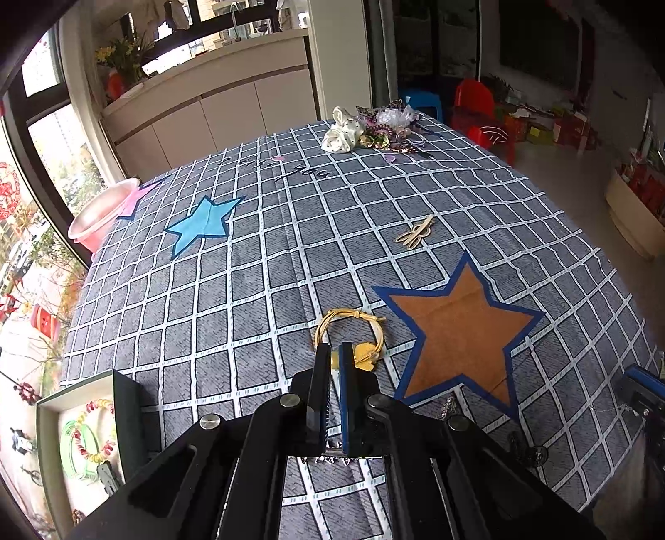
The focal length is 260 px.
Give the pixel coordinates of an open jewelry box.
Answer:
(79,440)

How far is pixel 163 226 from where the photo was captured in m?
0.321

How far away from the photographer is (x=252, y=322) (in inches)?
8.17

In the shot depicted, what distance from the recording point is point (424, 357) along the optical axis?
175mm

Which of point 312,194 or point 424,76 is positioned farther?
point 424,76

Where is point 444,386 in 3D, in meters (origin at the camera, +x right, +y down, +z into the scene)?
(0.077, 0.072, 0.159)

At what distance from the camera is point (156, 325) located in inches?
8.49

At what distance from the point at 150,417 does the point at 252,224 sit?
238 millimetres

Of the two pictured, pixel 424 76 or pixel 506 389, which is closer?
pixel 506 389

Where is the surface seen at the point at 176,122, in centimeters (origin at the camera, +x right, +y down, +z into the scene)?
(-81.0, -82.5, 92.5)

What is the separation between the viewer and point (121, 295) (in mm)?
247

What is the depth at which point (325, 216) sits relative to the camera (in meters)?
0.278

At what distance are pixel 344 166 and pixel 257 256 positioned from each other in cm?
19.8

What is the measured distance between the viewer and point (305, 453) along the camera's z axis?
0.199ft

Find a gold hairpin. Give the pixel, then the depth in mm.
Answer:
(416, 233), 249 mm

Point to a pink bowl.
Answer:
(102, 212)

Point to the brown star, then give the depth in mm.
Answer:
(459, 332), 182 mm

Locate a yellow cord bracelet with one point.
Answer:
(350, 332)

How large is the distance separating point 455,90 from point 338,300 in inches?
71.66

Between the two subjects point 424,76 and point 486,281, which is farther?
point 424,76

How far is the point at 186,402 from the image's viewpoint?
16.6cm

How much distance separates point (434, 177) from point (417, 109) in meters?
1.282
